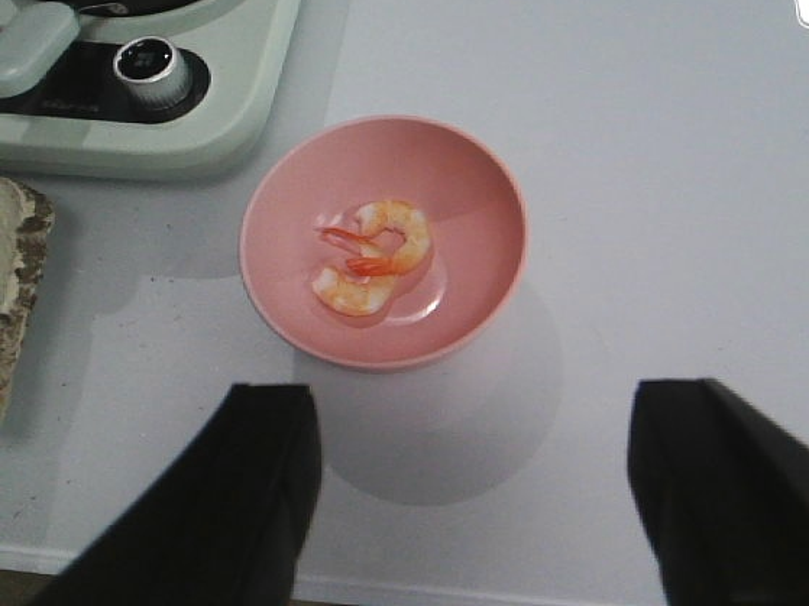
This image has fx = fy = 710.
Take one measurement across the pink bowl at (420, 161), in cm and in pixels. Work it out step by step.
Real size ~ 13.1 cm
Edges: (240, 242), (526, 242)
Size in the image = 526 - 240 = 286 px
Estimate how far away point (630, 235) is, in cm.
39.2
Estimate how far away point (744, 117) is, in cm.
43.0
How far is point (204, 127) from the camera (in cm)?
36.0
